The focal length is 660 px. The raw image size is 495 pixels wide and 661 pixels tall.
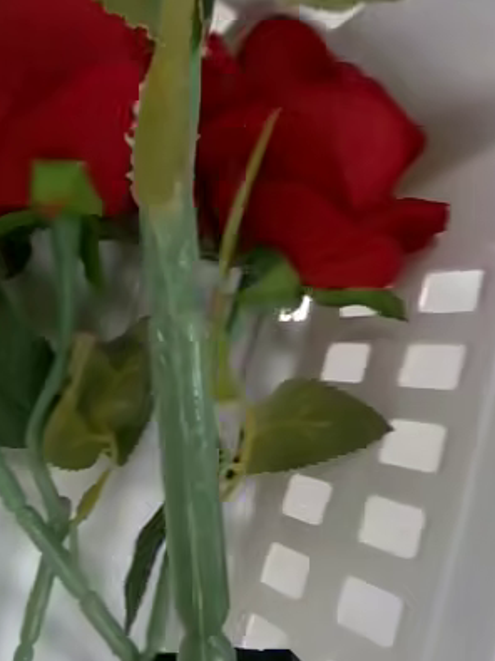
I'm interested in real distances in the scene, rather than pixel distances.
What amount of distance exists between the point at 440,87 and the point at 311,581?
0.526ft

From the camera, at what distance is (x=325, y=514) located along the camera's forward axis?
21.4cm

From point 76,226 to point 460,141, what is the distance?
13.0cm

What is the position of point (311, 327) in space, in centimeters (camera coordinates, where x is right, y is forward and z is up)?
(2.5, 25.5, 0.1)

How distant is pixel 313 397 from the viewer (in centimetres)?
20.9

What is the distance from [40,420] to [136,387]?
0.033 m

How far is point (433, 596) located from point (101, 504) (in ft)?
0.341

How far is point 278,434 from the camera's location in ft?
0.687

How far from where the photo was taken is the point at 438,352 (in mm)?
205

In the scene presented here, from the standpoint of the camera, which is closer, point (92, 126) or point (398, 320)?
point (92, 126)

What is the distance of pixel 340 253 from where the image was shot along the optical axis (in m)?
0.183

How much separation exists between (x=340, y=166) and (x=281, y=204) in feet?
0.066

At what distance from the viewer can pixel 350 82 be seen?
187mm

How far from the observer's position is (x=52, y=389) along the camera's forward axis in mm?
176

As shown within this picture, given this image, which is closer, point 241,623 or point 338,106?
point 338,106

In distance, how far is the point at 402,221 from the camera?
19.9 cm

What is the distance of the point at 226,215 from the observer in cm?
17.7

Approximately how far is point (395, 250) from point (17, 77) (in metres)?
0.110

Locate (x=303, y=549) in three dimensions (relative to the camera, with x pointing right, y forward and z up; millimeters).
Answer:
(18, 215, -72)

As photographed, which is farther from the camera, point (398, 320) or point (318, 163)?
point (398, 320)

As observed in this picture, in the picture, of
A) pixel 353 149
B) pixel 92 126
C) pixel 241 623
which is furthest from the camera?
pixel 241 623

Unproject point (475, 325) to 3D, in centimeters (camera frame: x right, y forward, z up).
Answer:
(6.7, 19.7, 0.1)

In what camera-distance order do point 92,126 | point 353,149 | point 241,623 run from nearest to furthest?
point 92,126 → point 353,149 → point 241,623
